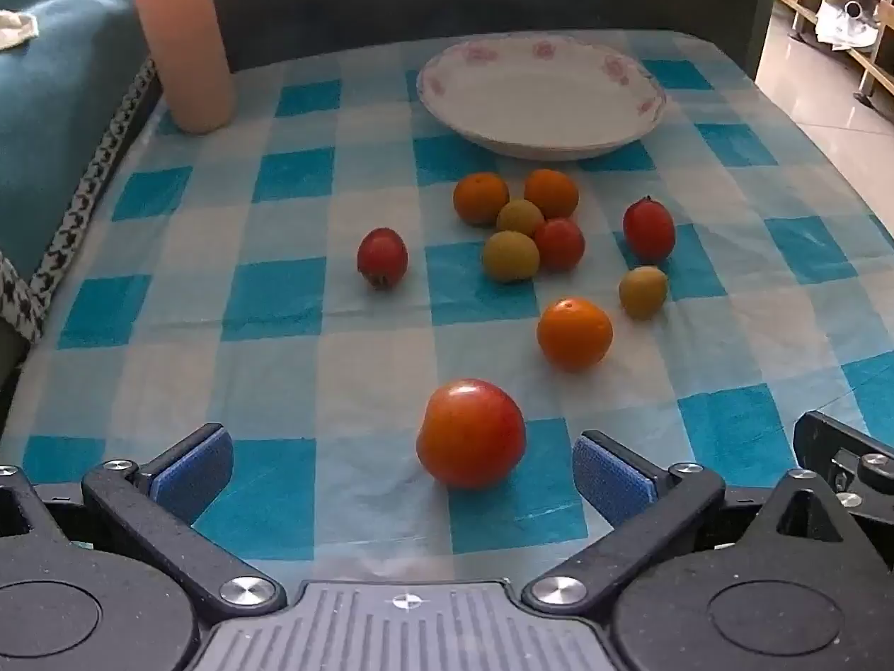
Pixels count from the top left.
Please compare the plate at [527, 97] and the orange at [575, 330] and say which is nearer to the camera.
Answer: That would be the orange.
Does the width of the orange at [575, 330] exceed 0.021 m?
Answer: yes
